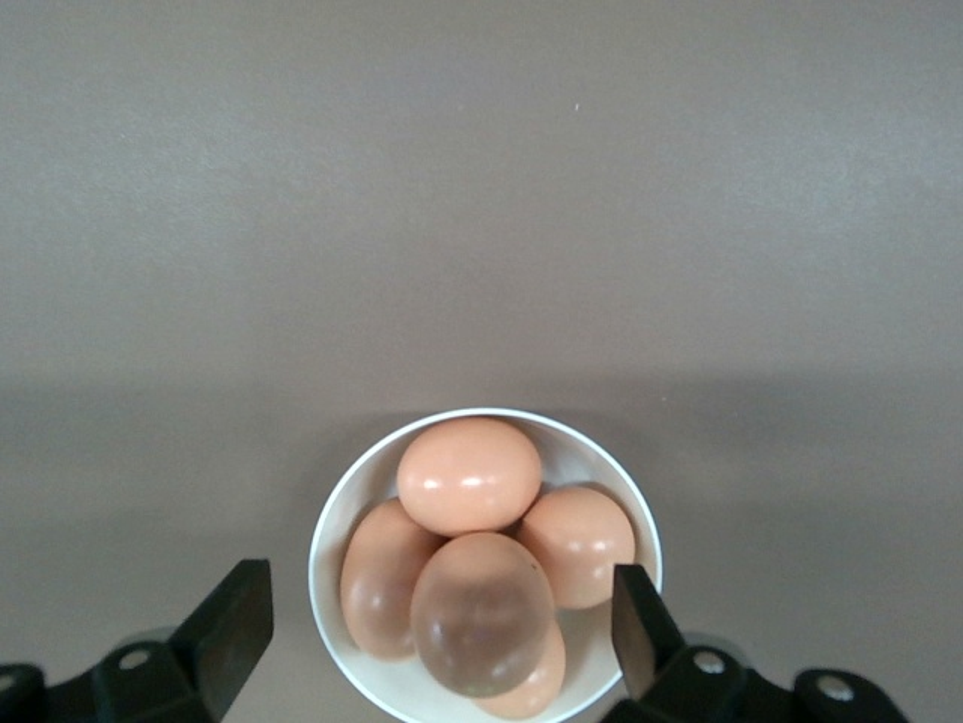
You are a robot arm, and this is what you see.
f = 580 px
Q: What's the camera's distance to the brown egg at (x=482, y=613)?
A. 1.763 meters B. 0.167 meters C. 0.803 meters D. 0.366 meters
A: B
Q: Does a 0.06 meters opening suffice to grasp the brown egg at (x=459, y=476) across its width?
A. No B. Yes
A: B
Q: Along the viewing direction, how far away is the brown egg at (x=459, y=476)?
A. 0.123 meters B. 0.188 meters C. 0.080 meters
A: B
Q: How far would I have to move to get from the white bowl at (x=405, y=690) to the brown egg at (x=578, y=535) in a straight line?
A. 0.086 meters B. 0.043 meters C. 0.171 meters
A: A
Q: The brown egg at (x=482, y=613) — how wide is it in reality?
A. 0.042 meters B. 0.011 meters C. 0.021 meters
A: A
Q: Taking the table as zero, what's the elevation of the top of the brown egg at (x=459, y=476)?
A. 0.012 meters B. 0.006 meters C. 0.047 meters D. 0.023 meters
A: C
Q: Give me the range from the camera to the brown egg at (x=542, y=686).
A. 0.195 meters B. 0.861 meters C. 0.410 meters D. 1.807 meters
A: A
